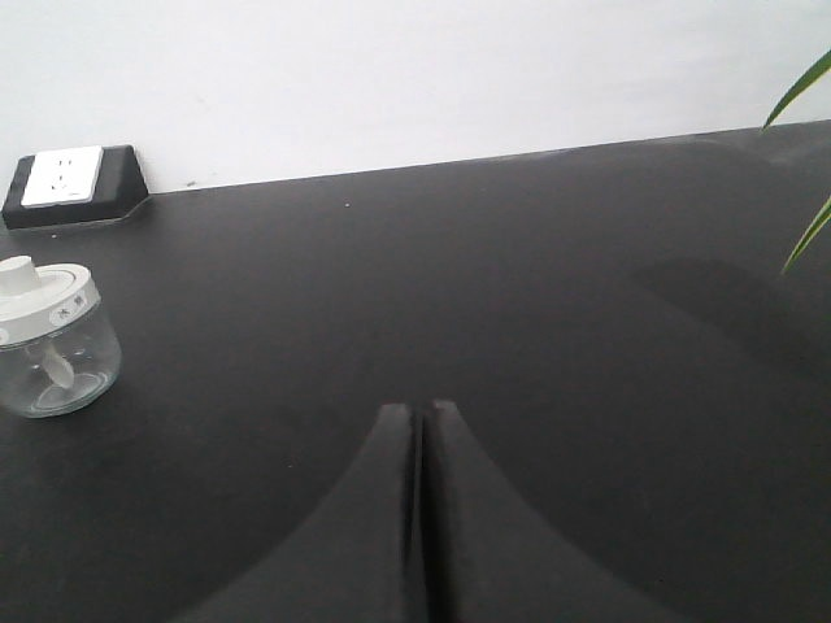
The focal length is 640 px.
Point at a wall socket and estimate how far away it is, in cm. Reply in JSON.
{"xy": [65, 174], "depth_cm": 79.8}
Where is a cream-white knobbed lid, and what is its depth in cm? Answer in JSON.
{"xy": [47, 297], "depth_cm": 39.8}
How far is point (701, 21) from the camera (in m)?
0.766
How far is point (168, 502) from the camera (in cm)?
34.3
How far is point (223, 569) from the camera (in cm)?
30.0
